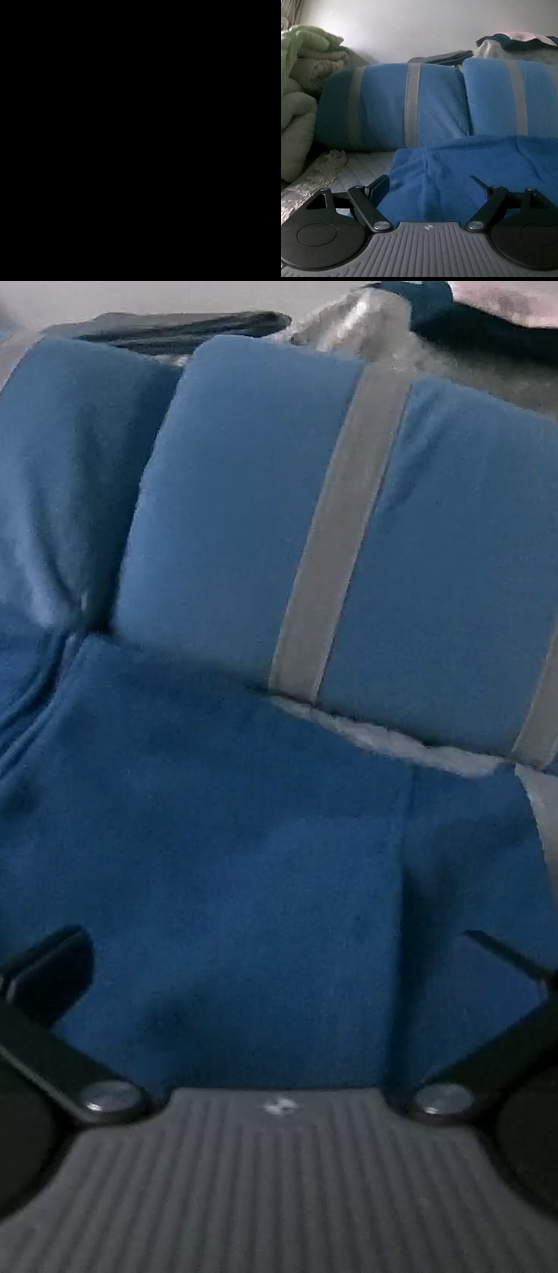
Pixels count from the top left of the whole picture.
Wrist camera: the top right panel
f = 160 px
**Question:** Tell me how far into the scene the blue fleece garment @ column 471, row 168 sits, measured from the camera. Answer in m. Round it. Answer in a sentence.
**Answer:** Along the camera's viewing axis, the blue fleece garment @ column 471, row 168 is 0.26 m out.

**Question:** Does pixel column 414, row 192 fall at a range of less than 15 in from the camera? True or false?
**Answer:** true

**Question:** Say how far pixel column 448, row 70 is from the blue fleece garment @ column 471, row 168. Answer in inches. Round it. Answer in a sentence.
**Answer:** The distance separating pixel column 448, row 70 and the blue fleece garment @ column 471, row 168 is roughly 16 in.

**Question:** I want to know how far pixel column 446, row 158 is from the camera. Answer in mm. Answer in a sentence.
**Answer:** Relative to the camera, pixel column 446, row 158 sits at a depth of 291 mm.

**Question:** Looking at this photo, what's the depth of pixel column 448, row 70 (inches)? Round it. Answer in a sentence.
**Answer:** Pixel column 448, row 70 has a depth from the camera of 21 in.

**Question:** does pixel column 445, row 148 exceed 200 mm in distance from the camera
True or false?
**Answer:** true

